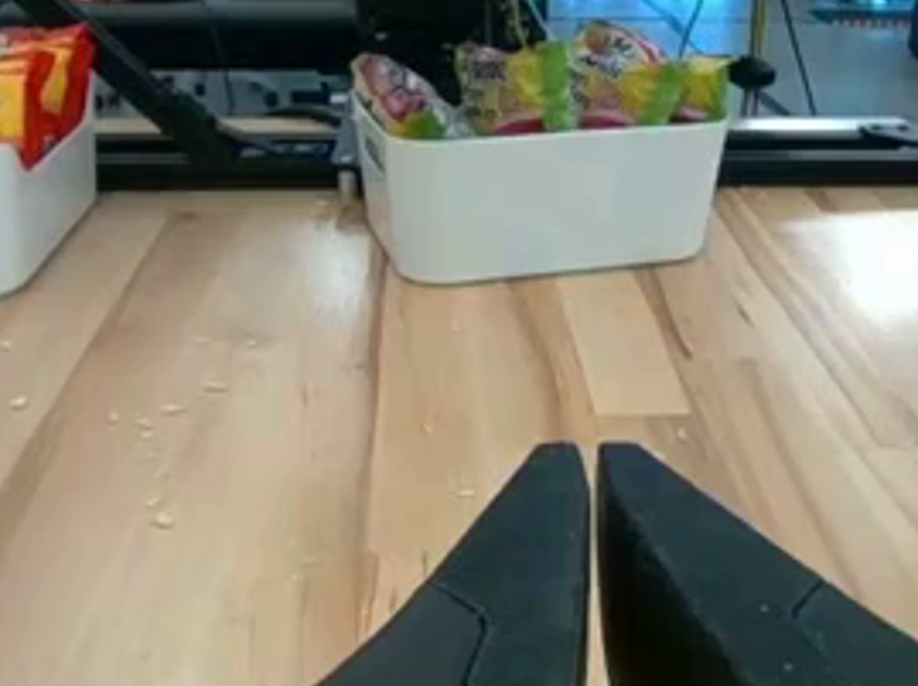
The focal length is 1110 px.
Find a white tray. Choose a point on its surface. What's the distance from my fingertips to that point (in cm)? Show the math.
Where the fingertips would meet: pixel (598, 480), depth ≈ 10.9 cm
White tray: pixel (544, 203), depth ≈ 58.6 cm
Forward = object depth - fingertip depth = 58.6 - 10.9 = 47.7 cm
Right of the fingertips ≈ 1.8 cm
Down from the fingertips ≈ -6.6 cm
Straight-line distance = √(forward² + right² + down²) = √(47.7² + 1.8² + (-6.6)²) = 48.2 cm
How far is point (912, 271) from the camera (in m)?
0.62
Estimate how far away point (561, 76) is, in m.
0.58
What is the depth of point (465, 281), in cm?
59.5
